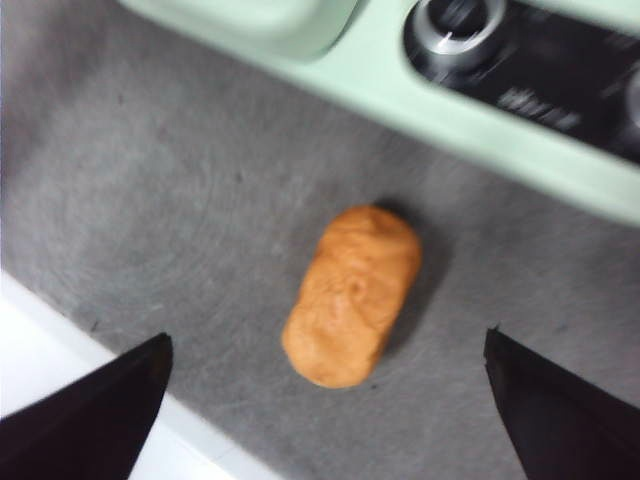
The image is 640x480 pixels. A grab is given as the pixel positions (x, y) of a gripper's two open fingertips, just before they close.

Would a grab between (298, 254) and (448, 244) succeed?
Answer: Yes

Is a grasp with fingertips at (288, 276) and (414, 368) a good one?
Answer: Yes

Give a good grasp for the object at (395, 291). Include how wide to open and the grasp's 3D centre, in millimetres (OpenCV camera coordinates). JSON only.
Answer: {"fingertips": [[302, 266], [422, 326]], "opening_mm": 71, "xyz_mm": [16, 30, 237]}

